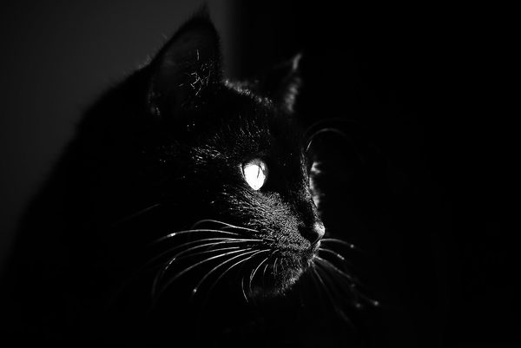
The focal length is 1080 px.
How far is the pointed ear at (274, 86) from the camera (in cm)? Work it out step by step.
Opposite edges: (293, 55), (293, 111)
Real span: about 3.1 cm
Span in the image = 111 - 55 = 56 px
Depth = focal length * real span / span in the image = 1080 * 3.1 / 56 = 59.8 cm
